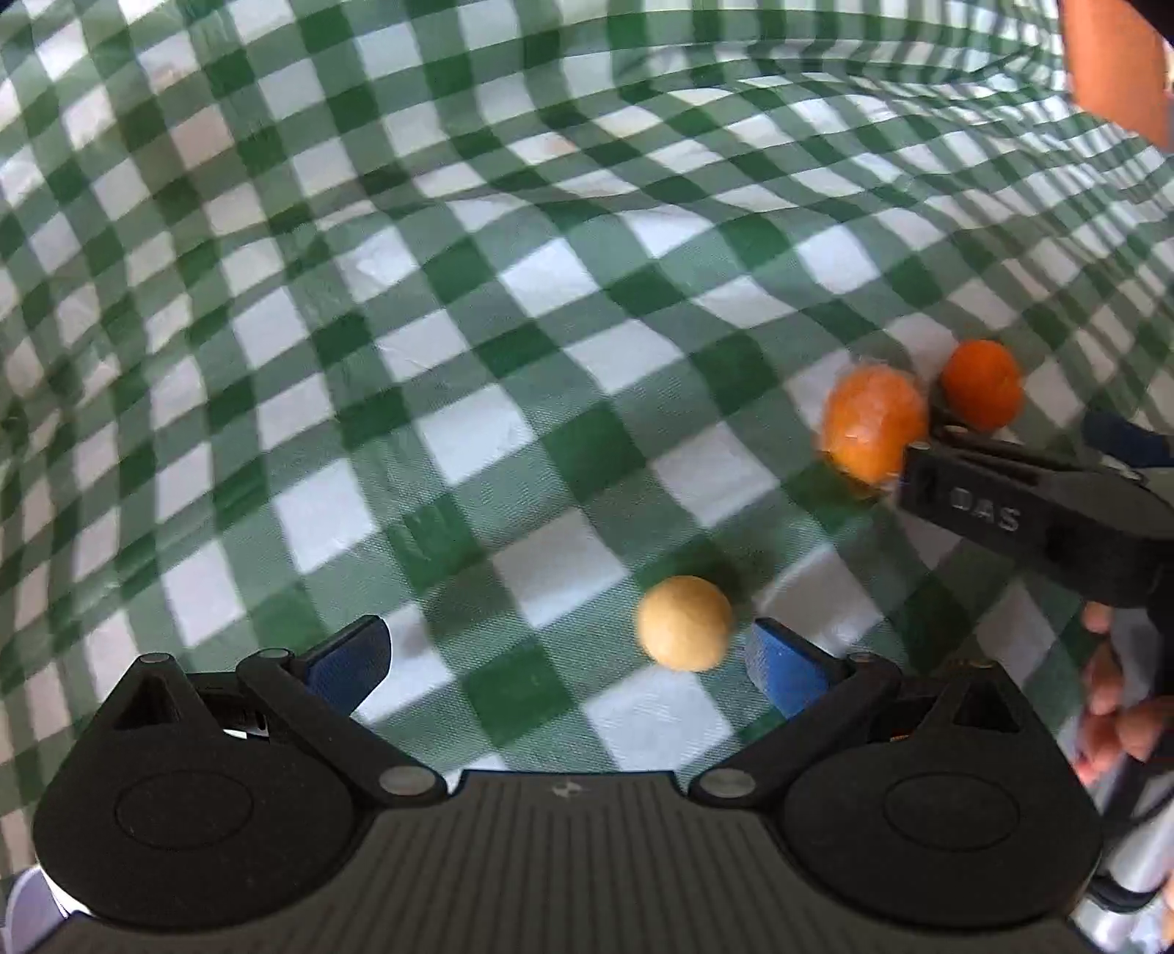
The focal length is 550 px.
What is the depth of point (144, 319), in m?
0.234
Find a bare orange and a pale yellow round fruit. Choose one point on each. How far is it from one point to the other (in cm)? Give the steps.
Bare orange: pixel (982, 395), depth ≈ 16.9 cm
Pale yellow round fruit: pixel (684, 622), depth ≈ 13.8 cm
Difference in the image plane ≈ 15.1 cm
Depth difference = 16.9 − 13.8 = 3.1 cm
Distance = √(difference in the image plane² + depth difference²) = √(15.1² + 3.1²) = 15.4 cm
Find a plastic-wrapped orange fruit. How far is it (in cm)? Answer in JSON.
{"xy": [874, 430], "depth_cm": 15.5}
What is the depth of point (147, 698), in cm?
7.1
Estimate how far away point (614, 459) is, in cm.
18.0
